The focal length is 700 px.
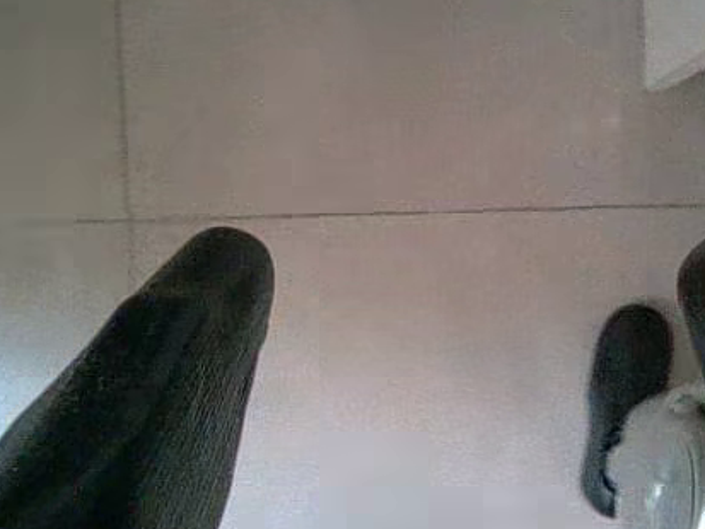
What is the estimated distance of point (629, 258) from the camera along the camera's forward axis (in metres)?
0.59

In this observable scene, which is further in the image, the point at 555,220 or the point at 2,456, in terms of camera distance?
the point at 555,220

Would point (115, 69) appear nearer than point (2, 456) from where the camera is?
No

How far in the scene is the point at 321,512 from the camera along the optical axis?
649 millimetres

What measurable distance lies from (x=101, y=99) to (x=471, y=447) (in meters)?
0.45

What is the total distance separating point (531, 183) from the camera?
59.2 centimetres

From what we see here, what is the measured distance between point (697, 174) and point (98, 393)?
24.10 inches

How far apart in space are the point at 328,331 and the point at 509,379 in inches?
6.57

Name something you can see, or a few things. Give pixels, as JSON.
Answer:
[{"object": "bottle", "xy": [670, 497]}]

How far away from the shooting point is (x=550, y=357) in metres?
0.61

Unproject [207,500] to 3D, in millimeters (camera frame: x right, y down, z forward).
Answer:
(-15, 25, 77)

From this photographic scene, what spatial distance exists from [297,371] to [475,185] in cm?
22.9

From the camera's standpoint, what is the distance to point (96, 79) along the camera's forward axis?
63.1 cm

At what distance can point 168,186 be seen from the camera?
63.2cm

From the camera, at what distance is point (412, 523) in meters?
0.64

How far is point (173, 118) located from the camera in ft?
2.05

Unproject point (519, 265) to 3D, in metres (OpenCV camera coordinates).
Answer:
(0.149, 0.001, 0.601)
